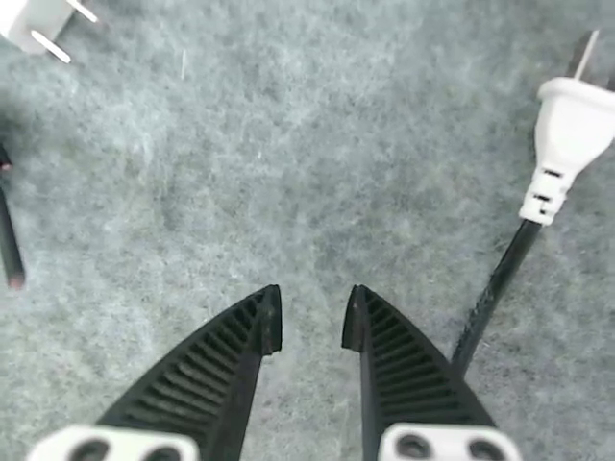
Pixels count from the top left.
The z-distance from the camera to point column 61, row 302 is 146 mm.
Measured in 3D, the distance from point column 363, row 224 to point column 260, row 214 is 33 mm.
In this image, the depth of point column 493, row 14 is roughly 127 mm.
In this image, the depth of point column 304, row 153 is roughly 135 mm.
